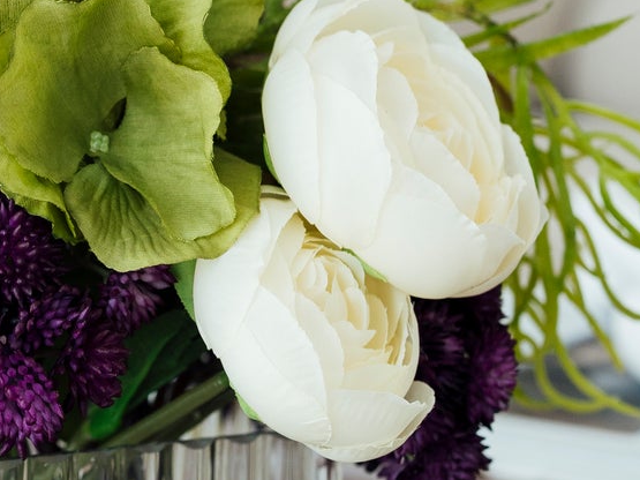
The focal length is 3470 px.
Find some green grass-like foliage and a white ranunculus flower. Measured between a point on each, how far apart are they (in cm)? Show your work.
Green grass-like foliage: pixel (542, 114), depth ≈ 82.2 cm
White ranunculus flower: pixel (397, 142), depth ≈ 71.8 cm
Offset in the image plane ≈ 4.6 cm
Depth offset = 82.2 - 71.8 = 10.4 cm
Distance = sqrt(offset in the image plane^2 + depth offset^2) = sqrt(4.6^2 + 10.4^2) = 11.4 cm
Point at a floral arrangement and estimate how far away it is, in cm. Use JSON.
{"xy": [65, 195], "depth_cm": 73.1}
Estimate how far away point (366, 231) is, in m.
0.721
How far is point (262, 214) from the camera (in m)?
0.736
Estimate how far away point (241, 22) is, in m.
0.757
